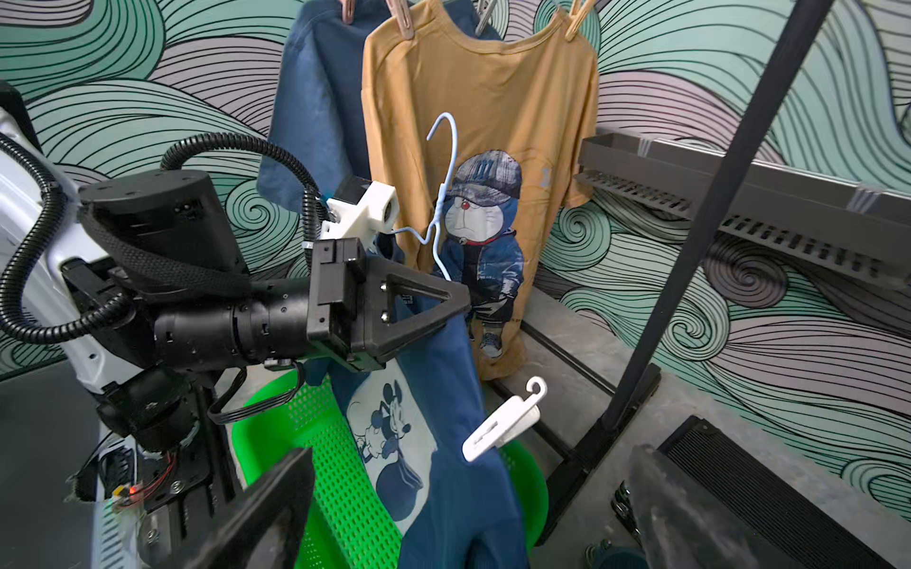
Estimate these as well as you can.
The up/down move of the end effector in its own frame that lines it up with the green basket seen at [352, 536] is 36.5 centimetres down.
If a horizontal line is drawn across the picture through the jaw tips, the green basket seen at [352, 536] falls below it.
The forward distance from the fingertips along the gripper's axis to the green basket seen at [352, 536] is 16.5 centimetres.
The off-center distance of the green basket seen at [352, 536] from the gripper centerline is 14.4 centimetres to the left.
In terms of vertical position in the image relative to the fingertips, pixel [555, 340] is further up.
